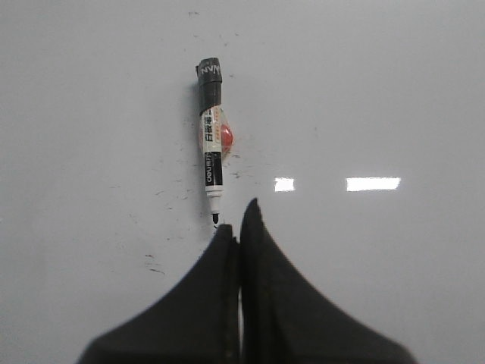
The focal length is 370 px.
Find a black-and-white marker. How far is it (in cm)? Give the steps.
Pixel: (211, 145)
Endpoints: (208, 58), (218, 213)
Size in pixels = sqrt((218 - 208)^2 + (213 - 58)^2) = 155 px
True size: about 12.9 cm
Distance = focal length * true size / size in pixels = 370 * 12.9 / 155 = 30.8 cm
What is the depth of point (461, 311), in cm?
31.1
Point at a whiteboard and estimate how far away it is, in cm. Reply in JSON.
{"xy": [379, 91], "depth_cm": 33.9}
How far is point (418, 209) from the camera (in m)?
0.323
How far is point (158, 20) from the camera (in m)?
0.350
